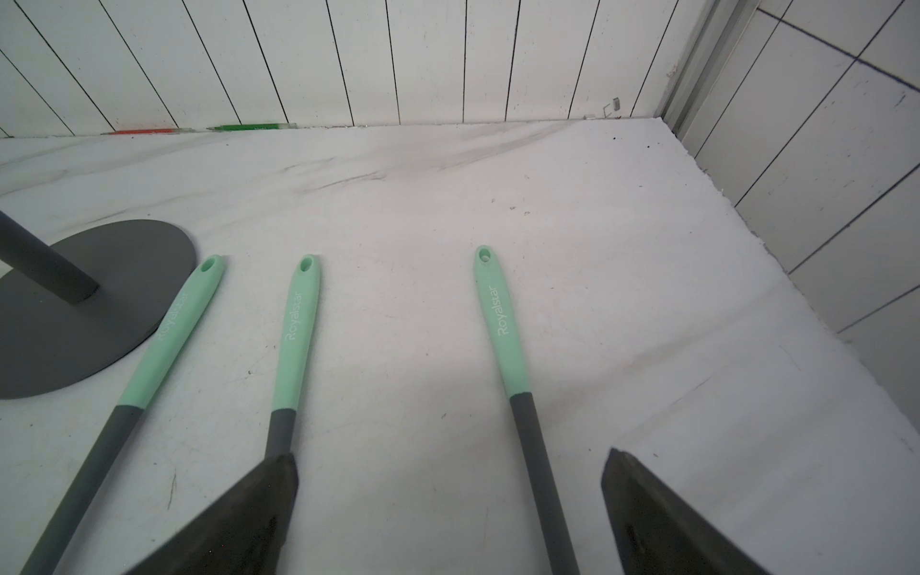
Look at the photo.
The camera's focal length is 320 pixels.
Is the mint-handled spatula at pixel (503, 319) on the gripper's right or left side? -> right
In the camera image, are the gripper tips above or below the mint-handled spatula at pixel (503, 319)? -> below
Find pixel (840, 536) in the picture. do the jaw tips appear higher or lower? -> higher
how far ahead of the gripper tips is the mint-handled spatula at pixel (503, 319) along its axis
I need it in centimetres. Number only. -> 11.0
